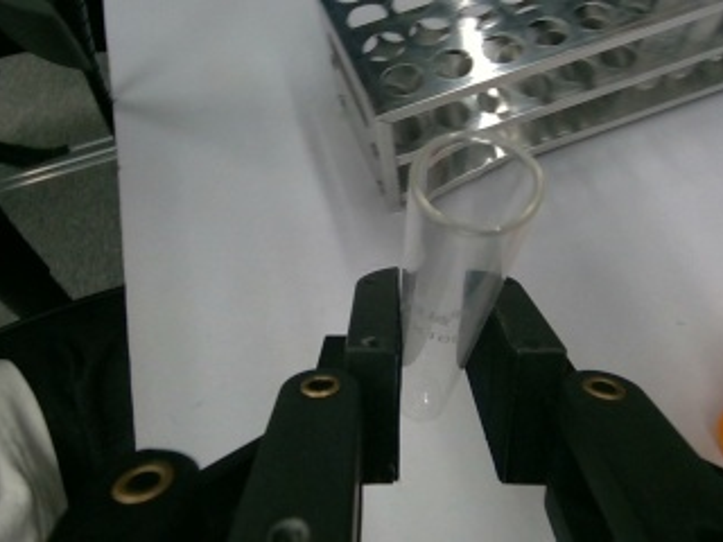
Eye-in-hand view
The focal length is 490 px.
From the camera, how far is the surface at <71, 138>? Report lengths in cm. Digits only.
133.7

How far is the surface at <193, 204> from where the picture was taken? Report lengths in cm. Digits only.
29.5

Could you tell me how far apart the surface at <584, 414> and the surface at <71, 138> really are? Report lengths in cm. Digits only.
155.1

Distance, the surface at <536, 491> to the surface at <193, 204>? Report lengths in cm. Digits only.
23.6

